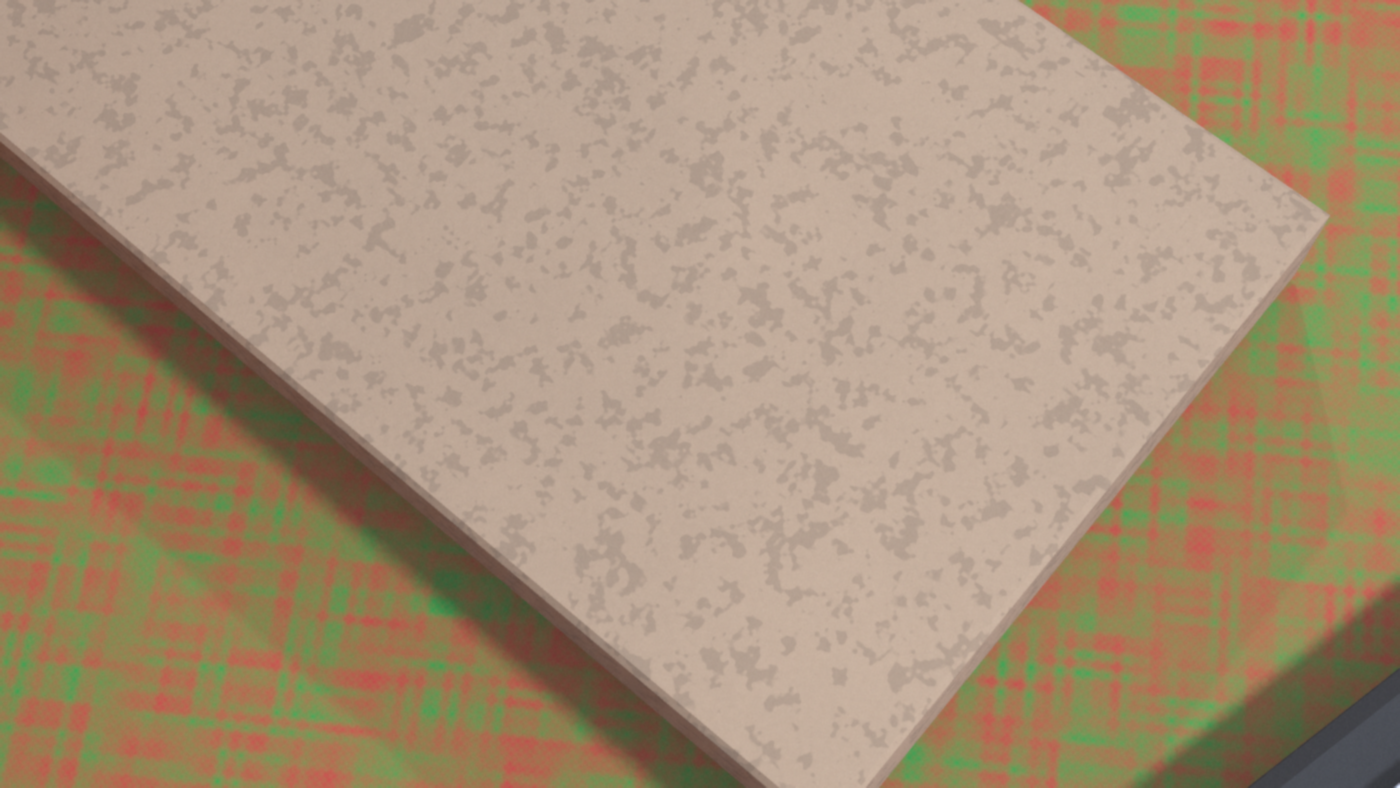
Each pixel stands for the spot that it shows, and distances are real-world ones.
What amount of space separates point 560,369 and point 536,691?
1.61 inches

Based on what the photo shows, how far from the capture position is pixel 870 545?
23.2 centimetres

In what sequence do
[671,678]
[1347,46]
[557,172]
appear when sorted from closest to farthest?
[671,678]
[557,172]
[1347,46]

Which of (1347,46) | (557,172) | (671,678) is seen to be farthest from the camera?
(1347,46)

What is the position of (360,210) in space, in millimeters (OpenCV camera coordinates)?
(-42, -23, 249)

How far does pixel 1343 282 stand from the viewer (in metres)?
0.260

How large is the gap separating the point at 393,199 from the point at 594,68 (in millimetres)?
30

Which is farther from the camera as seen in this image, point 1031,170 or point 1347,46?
point 1347,46

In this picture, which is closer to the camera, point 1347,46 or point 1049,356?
point 1049,356

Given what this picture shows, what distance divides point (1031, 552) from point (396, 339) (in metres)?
0.080

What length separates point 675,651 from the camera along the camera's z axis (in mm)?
229

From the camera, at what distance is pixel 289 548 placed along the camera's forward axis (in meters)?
0.257

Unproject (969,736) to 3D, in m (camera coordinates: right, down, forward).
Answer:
(0.033, 0.042, 0.244)

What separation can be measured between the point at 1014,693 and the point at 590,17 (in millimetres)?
100

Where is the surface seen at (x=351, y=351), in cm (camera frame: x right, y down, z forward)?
(-4.2, -0.5, 24.3)

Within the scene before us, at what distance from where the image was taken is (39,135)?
255 mm

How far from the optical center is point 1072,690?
0.245 metres

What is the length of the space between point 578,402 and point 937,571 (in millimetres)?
47

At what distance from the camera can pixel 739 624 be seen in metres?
0.230

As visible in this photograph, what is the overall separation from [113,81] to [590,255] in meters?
0.067

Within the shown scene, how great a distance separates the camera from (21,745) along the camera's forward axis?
0.822 ft

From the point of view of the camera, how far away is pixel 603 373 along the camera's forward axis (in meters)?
0.240

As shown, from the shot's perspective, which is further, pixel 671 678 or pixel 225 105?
pixel 225 105
